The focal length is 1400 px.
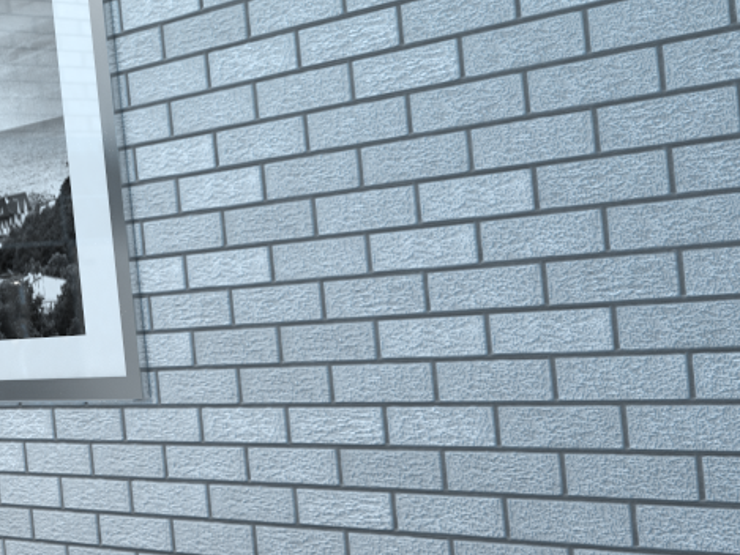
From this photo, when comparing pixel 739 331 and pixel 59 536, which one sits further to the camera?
pixel 59 536

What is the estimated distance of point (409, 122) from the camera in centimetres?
224

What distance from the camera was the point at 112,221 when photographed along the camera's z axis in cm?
276

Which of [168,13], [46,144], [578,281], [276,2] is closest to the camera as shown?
[578,281]

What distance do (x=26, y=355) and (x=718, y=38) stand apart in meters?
1.72

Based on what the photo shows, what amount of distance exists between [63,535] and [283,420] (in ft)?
2.44

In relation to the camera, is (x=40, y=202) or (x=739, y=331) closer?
(x=739, y=331)

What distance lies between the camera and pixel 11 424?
3.09m

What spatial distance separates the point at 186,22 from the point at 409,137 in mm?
583

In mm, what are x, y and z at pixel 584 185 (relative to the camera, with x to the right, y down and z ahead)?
(313, -135, 2022)

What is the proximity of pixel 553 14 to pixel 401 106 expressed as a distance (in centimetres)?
33

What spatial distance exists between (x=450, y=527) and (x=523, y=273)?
1.45 feet

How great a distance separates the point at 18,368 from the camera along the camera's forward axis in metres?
3.03

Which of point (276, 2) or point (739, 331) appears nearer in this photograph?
point (739, 331)

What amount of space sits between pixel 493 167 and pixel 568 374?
0.34m

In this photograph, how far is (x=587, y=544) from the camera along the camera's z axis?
2.07 metres

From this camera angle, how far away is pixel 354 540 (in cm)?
240

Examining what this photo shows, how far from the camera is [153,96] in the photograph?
268 centimetres

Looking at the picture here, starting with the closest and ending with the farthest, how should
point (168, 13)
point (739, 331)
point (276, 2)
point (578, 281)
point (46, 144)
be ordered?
1. point (739, 331)
2. point (578, 281)
3. point (276, 2)
4. point (168, 13)
5. point (46, 144)

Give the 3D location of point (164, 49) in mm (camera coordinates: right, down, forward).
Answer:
(-381, -426, 2644)

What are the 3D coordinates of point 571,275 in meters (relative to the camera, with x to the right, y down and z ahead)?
(0.30, 0.00, 2.05)

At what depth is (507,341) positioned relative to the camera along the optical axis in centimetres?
214

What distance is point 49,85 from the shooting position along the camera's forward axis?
9.43 ft
